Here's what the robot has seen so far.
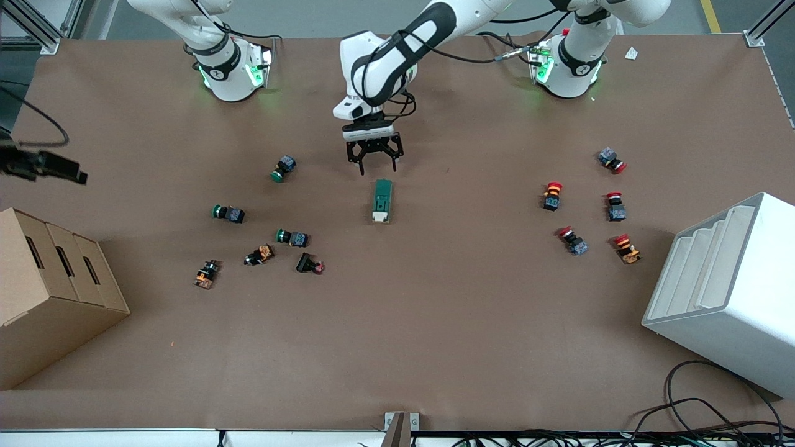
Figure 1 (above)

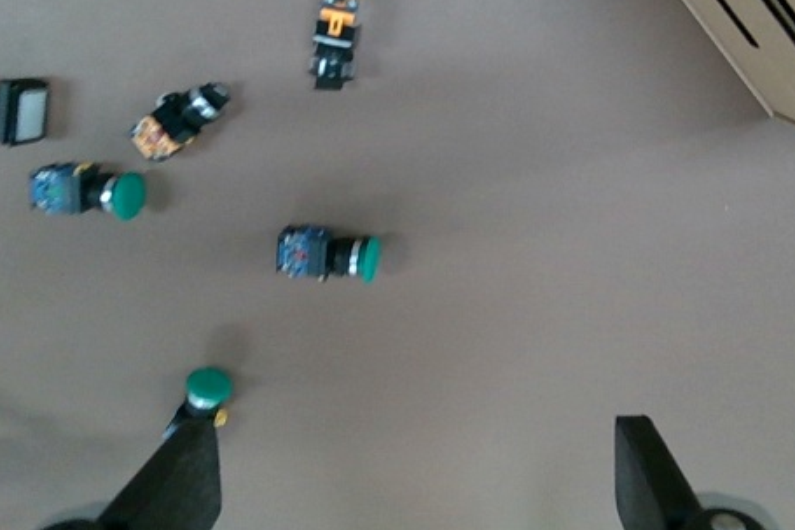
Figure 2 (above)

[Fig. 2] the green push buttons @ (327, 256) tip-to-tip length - 0.082m.
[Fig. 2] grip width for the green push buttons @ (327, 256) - 0.040m.
